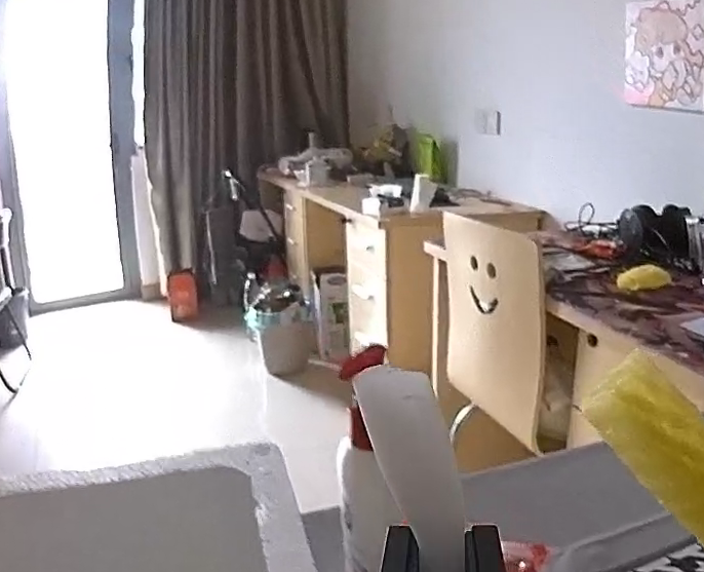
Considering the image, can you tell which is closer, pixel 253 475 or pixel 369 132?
pixel 253 475

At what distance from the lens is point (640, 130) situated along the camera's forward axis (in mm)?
1450

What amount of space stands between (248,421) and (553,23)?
5.343 feet

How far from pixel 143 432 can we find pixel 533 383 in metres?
1.48

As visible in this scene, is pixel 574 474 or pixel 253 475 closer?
pixel 253 475

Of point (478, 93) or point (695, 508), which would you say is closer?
point (695, 508)

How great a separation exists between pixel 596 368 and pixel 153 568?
83.2 cm

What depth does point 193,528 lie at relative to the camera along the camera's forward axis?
0.886 feet

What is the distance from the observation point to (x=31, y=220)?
326.7cm

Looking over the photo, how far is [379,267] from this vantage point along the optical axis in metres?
1.81

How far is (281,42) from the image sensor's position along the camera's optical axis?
11.046ft

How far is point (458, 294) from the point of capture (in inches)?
50.92

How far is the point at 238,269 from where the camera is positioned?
3.10 m

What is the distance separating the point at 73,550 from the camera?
0.843 ft

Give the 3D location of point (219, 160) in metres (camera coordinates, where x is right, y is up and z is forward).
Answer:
(-0.733, 0.694, 3.382)

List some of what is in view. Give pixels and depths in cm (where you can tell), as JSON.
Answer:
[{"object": "white foam strip", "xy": [409, 458], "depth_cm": 11.5}, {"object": "white foam box", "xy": [271, 489], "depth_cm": 25.3}, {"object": "yellow sleeve", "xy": [692, 479], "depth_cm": 12.8}, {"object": "spray bottle", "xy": [363, 479]}]

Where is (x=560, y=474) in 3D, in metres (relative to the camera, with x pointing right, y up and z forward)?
(0.180, -0.162, 0.509)

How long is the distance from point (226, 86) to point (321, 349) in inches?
66.44
